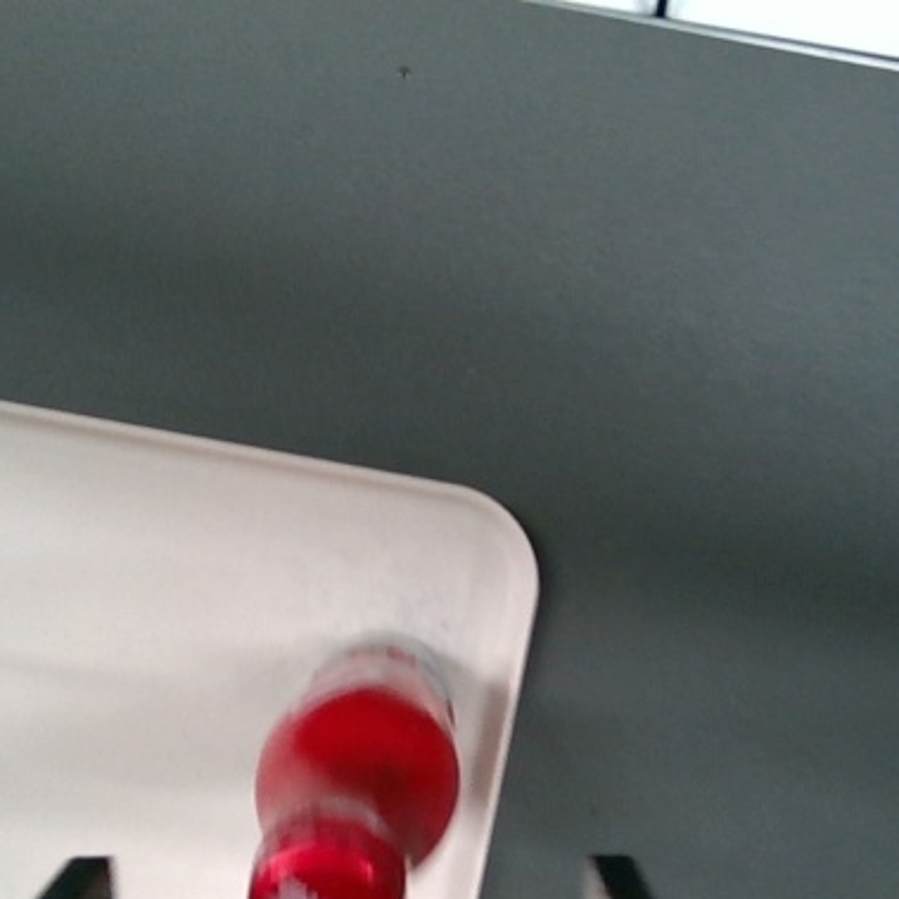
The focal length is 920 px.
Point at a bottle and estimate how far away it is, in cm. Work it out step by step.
Position in the image: (356, 781)
Edge pixels: (257, 801), (451, 815)
Size in the image = sqrt((451 - 257)^2 + (815 - 801)^2) = 195 px
Actual size: about 4.9 cm
Distance from the camera = focal length * actual size / size in the image = 920 * 4.9 / 195 = 23.1 cm
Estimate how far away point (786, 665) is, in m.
0.339
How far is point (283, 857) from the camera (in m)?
0.172
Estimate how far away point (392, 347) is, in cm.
33.4
